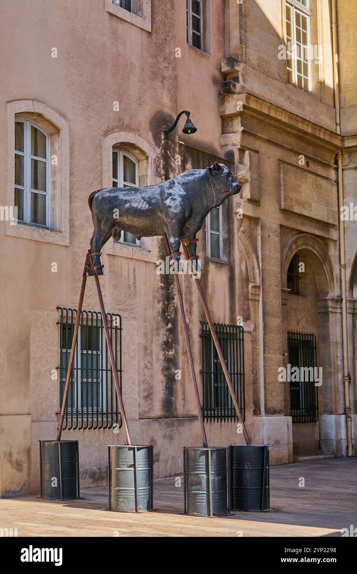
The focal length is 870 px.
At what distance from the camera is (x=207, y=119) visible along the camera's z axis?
51.1 ft

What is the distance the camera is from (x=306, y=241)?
18125 mm

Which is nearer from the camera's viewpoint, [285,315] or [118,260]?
[118,260]

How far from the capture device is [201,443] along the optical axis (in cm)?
1430

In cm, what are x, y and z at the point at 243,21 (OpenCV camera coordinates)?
(123, -501, 1639)

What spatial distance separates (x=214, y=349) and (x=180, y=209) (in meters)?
6.14

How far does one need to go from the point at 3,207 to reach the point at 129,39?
161 inches

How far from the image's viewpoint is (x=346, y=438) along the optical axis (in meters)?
18.6

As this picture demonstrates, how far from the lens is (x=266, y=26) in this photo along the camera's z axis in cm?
1720

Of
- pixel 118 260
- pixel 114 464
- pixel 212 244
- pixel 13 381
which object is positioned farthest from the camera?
pixel 212 244

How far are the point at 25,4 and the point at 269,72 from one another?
21.9ft

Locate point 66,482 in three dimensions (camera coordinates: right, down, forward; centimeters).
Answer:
(-132, 230, 1025)

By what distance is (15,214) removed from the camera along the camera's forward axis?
1130 cm

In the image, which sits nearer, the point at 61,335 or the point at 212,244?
the point at 61,335

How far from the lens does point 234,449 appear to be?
928 centimetres

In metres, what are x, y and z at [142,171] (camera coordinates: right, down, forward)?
(-0.58, -1.85, 13.90)

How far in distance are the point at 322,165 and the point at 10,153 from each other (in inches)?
363

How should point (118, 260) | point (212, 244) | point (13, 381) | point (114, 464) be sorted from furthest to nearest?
1. point (212, 244)
2. point (118, 260)
3. point (13, 381)
4. point (114, 464)

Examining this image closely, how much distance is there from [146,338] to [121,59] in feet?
14.2

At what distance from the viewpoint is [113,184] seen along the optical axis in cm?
1337

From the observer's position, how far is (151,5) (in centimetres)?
1417

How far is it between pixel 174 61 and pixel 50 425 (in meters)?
6.73

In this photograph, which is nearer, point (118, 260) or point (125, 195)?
point (125, 195)
